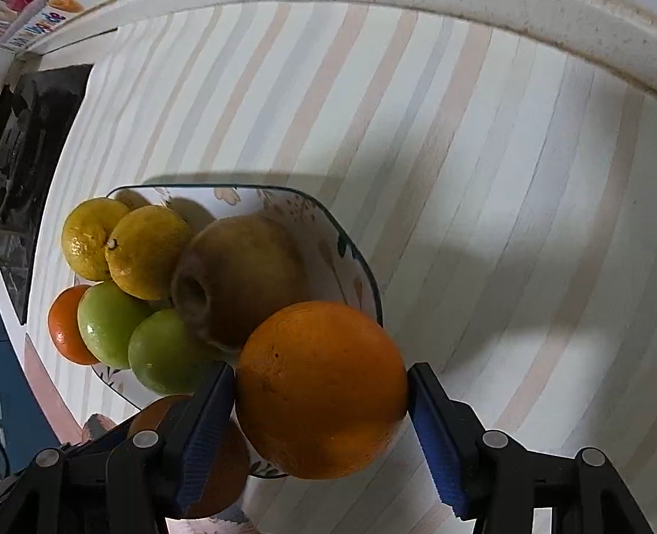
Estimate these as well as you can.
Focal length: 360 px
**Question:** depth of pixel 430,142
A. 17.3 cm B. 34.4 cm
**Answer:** A

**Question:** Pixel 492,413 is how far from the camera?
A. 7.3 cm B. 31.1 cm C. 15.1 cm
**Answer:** C

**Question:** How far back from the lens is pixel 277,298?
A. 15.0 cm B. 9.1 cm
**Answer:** A

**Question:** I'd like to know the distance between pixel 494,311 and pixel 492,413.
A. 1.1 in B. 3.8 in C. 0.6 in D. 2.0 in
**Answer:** D

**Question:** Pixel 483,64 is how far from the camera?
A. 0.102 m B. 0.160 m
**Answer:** B

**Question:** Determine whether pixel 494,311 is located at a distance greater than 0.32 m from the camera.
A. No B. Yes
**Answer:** A

